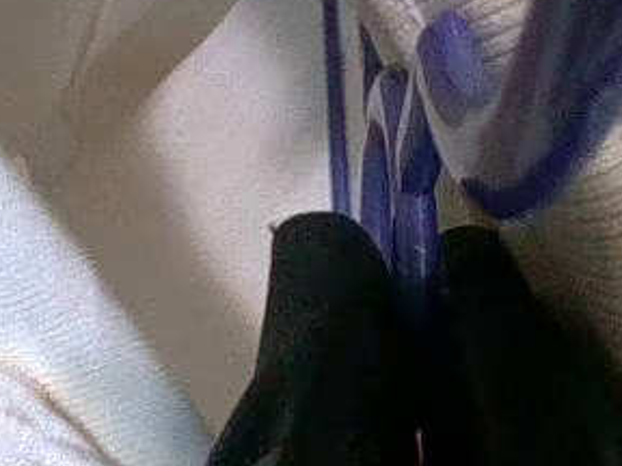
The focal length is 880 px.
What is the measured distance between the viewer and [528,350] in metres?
0.071

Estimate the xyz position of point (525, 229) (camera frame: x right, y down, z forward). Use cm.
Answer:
(1.9, 0.0, 7.6)

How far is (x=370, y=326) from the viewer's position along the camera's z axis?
7.7cm

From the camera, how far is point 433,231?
8.5cm

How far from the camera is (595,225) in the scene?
7.1 cm

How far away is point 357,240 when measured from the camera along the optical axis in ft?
0.292

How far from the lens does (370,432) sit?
6.8 cm

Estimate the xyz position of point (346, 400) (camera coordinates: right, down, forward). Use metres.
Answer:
(0.003, 0.013, 0.069)

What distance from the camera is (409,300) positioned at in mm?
84

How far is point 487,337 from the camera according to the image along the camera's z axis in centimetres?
7.3

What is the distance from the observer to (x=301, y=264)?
3.42 inches
